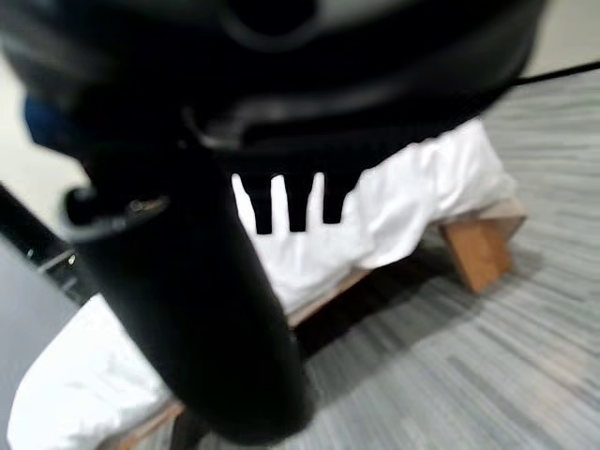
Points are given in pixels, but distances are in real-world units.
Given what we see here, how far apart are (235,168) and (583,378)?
90.2 centimetres

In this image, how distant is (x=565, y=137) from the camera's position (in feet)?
4.14

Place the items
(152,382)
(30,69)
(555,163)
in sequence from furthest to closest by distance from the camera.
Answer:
(555,163) > (152,382) > (30,69)

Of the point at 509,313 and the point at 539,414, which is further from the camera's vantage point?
the point at 509,313

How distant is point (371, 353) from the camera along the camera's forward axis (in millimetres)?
1030

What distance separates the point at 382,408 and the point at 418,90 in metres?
1.00

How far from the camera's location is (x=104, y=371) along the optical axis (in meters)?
0.74

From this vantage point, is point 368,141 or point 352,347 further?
point 352,347

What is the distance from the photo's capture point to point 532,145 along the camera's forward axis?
1.38m

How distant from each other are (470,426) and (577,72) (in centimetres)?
209.6

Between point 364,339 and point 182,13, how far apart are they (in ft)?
3.90

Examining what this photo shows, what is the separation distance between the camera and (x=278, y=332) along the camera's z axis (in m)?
0.08

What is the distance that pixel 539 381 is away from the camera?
2.156 feet

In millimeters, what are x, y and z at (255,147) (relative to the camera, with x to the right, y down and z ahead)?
(-10, -19, 62)

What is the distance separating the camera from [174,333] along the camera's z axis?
0.07 metres

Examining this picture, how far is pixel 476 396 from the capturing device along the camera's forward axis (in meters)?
0.72

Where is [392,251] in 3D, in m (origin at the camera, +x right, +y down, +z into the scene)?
(0.239, 0.045, 0.722)

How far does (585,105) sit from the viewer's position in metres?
1.33

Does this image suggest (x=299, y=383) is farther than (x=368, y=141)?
Yes

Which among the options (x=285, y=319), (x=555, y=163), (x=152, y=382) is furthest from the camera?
(x=555, y=163)

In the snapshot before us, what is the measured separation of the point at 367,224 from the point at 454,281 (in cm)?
56.2

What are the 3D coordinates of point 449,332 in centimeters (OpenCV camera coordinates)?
(47.9, 31.3, 89.9)

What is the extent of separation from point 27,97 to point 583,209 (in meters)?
1.33
